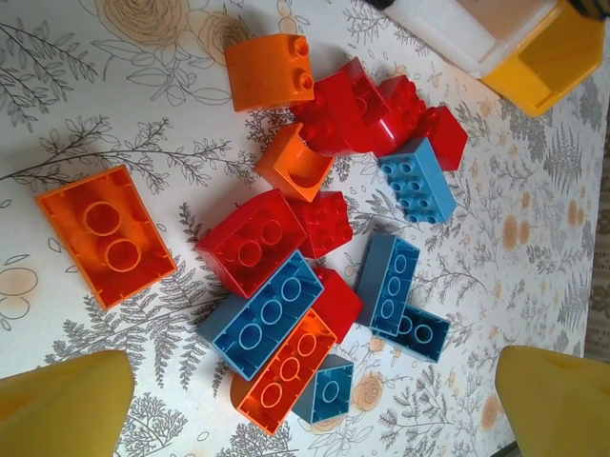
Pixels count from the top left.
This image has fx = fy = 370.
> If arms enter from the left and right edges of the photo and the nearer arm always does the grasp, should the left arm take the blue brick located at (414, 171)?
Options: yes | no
no
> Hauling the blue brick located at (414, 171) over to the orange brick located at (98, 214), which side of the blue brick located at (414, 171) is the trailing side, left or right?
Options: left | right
right
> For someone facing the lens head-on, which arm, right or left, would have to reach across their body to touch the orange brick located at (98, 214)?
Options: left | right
left
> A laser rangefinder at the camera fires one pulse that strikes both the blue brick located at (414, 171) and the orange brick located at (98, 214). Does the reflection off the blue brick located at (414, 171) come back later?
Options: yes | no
yes
